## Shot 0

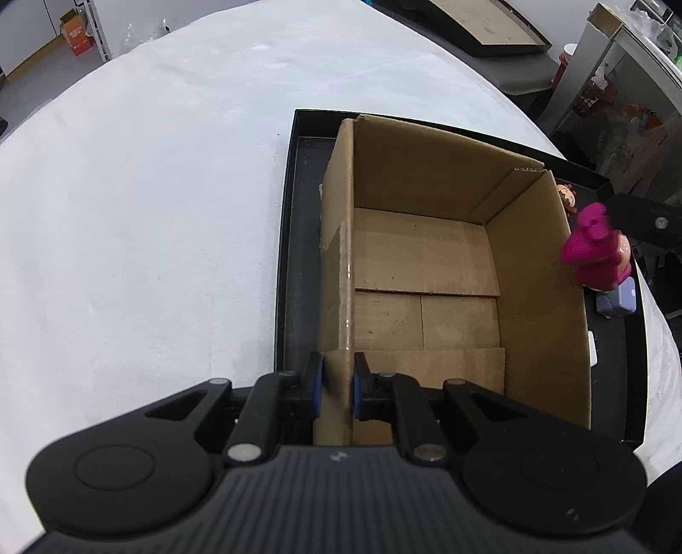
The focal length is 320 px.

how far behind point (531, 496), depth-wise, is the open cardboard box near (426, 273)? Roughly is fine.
The gap is 18 cm.
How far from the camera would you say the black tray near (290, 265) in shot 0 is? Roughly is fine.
Roughly 23 cm from the viewpoint.
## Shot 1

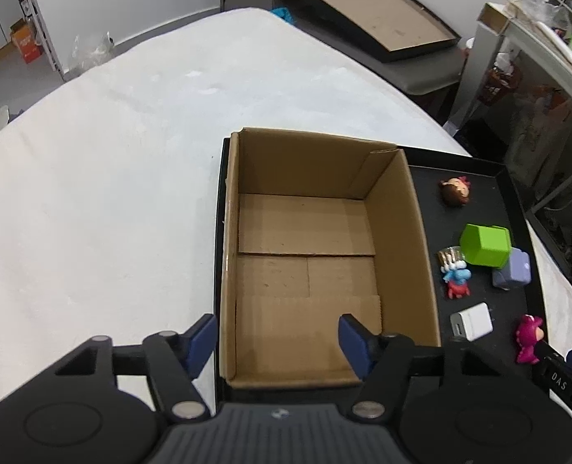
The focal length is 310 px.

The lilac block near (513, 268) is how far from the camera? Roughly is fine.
Somewhere near 28 cm.
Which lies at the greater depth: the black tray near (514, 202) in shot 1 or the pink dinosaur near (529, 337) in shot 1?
That's the black tray.
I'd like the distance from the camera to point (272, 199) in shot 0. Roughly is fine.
Somewhere near 25 cm.
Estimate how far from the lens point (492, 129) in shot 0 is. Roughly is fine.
Point (492, 129) in shot 0 sits about 32 cm away.
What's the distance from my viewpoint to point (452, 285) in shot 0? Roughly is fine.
Roughly 22 cm.
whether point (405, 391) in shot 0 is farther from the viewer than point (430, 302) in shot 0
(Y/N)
N.
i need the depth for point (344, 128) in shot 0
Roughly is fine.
15 cm or so.
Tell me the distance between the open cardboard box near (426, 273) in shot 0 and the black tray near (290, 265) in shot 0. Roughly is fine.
Estimated: 10 cm.
